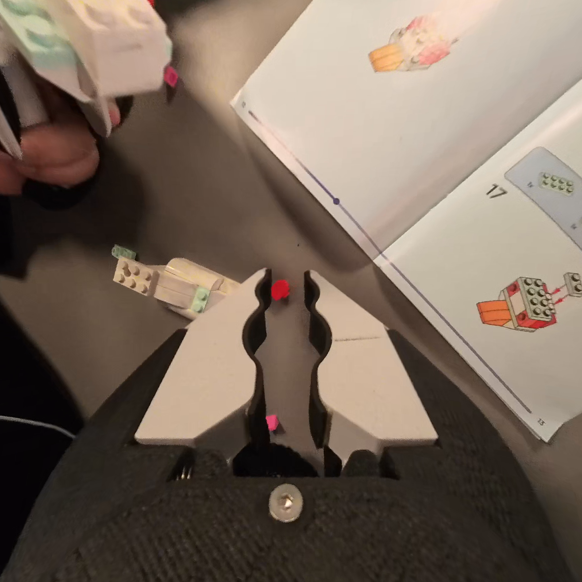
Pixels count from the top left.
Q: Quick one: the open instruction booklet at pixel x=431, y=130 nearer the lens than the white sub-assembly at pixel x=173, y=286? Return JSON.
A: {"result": true}
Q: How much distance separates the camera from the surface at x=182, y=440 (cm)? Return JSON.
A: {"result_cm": 6}
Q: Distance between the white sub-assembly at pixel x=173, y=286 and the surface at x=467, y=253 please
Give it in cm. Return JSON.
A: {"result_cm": 16}
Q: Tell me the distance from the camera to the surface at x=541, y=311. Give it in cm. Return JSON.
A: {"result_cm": 14}
